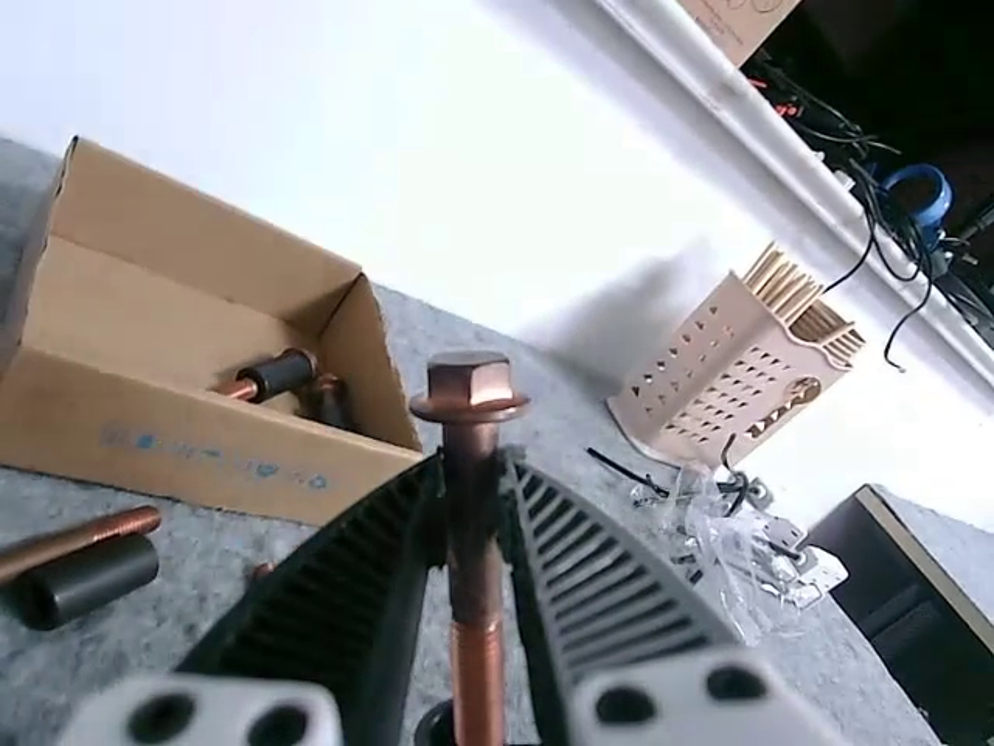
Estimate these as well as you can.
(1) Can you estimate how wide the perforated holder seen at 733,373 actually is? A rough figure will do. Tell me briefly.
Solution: 6 in, roughly.
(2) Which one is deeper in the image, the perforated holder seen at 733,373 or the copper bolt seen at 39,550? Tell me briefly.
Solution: I think the perforated holder.
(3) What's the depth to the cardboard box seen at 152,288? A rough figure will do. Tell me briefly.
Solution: Estimated at 13 in.
